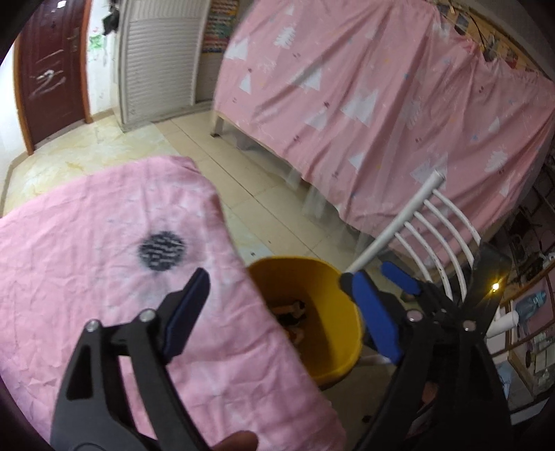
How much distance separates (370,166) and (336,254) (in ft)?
1.815

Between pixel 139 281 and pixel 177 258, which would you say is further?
pixel 177 258

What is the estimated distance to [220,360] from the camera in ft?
0.483

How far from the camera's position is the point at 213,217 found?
0.793 ft

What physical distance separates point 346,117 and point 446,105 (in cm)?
55.8

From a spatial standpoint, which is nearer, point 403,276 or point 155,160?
point 403,276

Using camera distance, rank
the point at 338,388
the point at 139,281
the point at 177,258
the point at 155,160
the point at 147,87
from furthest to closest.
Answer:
the point at 147,87, the point at 338,388, the point at 155,160, the point at 177,258, the point at 139,281

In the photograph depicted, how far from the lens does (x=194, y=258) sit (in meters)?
0.206

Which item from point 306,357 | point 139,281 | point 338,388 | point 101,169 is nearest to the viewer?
point 139,281

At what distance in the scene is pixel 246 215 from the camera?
4.091ft

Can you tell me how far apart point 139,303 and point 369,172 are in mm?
1074

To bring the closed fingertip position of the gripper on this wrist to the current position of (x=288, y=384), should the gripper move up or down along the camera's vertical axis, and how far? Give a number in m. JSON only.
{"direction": "down", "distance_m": 0.114}

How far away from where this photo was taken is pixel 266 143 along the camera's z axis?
131.8 cm

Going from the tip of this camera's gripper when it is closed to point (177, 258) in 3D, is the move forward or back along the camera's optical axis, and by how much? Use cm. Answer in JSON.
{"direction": "forward", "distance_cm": 6.8}

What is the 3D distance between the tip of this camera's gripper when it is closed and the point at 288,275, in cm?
28.9

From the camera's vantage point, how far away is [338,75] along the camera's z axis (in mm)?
923

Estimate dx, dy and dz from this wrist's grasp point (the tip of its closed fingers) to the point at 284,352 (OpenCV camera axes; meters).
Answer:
(0.004, 0.090, 0.042)

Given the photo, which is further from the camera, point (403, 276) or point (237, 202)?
point (237, 202)

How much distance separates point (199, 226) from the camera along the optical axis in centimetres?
22.9

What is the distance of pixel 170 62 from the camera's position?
130.3cm

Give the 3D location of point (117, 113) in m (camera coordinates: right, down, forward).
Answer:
(-1.562, -1.004, 1.399)

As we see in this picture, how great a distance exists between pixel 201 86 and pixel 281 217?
5.381ft

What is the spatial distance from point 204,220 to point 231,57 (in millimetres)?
1510

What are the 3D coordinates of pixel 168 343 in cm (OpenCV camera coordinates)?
(-4.1, 4.6, 6.1)

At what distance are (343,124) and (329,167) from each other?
0.252 m

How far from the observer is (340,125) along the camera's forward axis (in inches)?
40.67

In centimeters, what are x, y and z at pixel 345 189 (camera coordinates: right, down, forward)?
(34.2, -15.9, 109.9)
